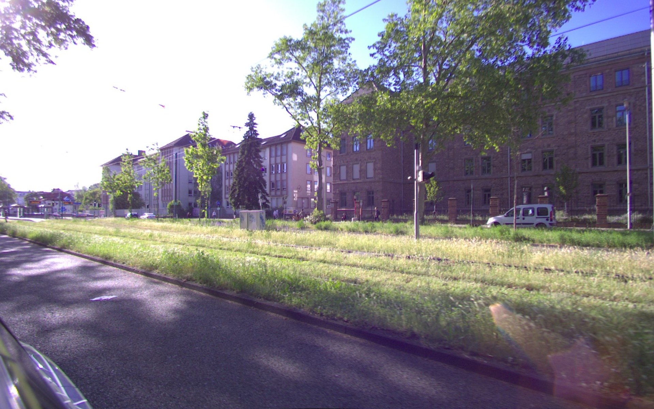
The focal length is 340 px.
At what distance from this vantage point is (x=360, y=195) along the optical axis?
1852 inches

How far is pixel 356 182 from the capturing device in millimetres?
47473

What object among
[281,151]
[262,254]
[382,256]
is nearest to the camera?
[382,256]

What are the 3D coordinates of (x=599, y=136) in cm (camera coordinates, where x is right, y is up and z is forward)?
(2831, 662, 3463)

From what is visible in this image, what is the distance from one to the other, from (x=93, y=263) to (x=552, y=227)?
72.8 ft

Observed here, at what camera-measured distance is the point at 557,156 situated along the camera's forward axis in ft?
121

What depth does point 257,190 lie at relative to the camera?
2295 inches

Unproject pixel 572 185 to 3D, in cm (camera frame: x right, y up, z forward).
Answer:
(2269, 159, 3076)

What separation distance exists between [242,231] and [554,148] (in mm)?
35934

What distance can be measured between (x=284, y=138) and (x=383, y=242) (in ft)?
182

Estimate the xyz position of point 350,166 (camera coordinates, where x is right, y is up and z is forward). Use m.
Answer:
(4.02, 5.13, 48.35)

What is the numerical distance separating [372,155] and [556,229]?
29992 millimetres

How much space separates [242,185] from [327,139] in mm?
24881

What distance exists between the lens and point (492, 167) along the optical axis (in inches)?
1621

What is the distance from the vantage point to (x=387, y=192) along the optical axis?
46.2 metres

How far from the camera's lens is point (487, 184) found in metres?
41.5

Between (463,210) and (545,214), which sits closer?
(545,214)

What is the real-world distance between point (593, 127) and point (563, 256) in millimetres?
35425

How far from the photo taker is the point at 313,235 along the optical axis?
15.4m

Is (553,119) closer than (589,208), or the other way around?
(589,208)

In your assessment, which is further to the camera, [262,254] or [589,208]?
[589,208]

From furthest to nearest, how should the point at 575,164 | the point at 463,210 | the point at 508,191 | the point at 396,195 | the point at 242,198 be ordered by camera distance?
the point at 242,198
the point at 396,195
the point at 463,210
the point at 508,191
the point at 575,164

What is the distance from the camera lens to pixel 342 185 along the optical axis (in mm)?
49248
